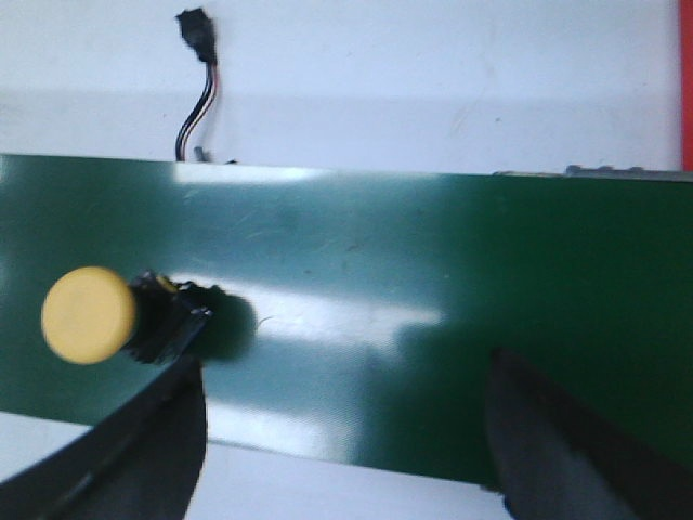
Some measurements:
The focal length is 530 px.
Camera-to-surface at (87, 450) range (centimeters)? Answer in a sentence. As far as I can tell, the surface at (87, 450) is 7.8 cm from the camera.
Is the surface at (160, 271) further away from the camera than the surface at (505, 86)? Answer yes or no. No
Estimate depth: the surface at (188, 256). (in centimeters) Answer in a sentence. The range from the camera to the surface at (188, 256) is 28.1 cm.
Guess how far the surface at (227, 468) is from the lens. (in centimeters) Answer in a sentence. The surface at (227, 468) is at a depth of 33.0 cm.
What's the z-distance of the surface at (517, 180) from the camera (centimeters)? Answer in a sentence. From the viewpoint of this photo, the surface at (517, 180) is 25.9 cm away.
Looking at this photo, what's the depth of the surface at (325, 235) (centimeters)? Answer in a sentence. The depth of the surface at (325, 235) is 27.1 cm.
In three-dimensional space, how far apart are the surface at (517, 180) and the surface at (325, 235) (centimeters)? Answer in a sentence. The vector from the surface at (517, 180) to the surface at (325, 235) has a length of 9.8 cm.
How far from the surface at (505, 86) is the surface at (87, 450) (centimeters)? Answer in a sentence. A straight line from the surface at (87, 450) to the surface at (505, 86) would be 32.5 cm long.
